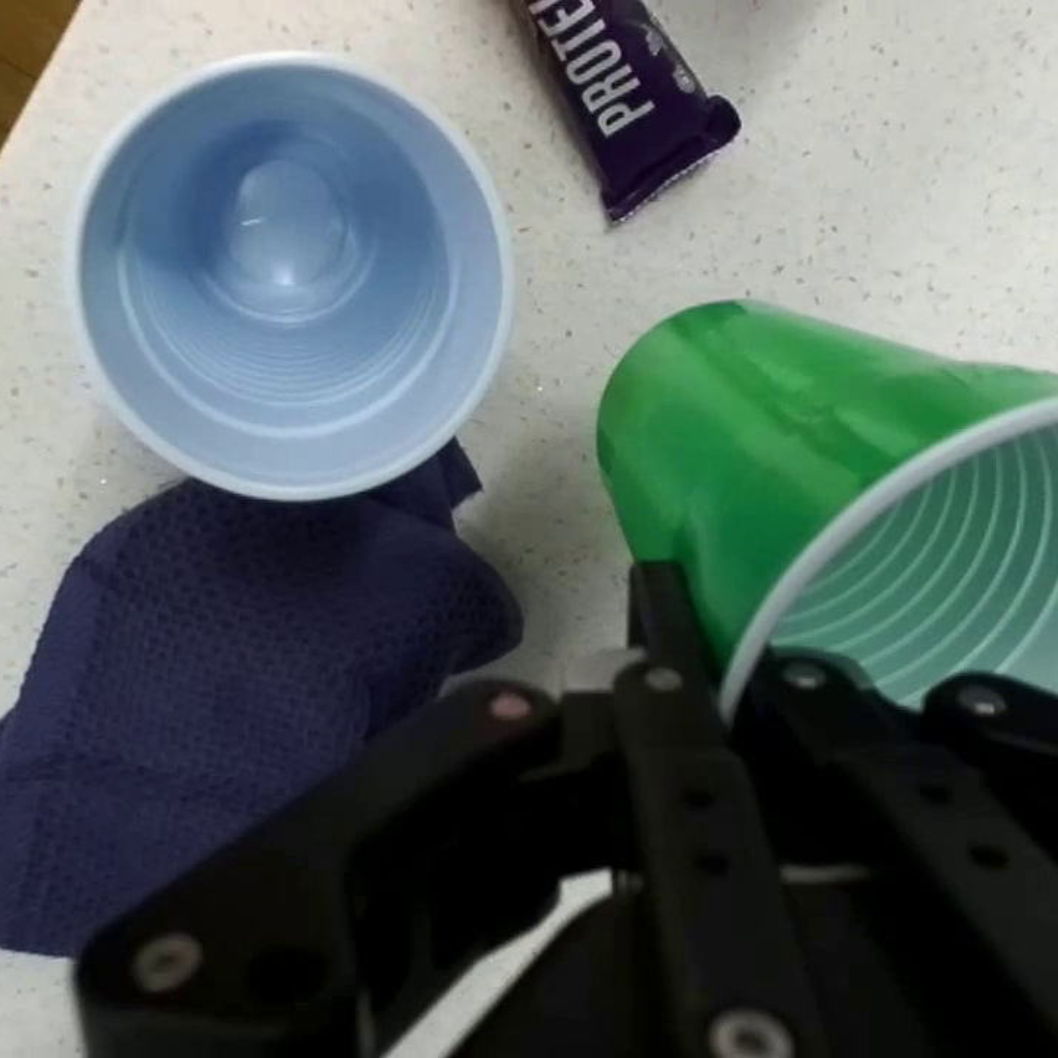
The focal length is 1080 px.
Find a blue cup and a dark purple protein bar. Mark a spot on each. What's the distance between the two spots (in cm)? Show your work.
Blue cup: pixel (293, 247), depth ≈ 32.5 cm
Dark purple protein bar: pixel (653, 122), depth ≈ 31.9 cm
Difference across the image ≈ 11.3 cm
Depth difference = 32.5 − 31.9 = 0.6 cm
Straight-line distance = √(difference across the image² + depth difference²) = √(11.3² + 0.6²) = 11.3 cm
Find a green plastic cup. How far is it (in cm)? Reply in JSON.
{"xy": [933, 516], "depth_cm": 20.4}
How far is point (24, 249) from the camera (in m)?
0.322
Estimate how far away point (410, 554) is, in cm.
34.9
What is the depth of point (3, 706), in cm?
37.2
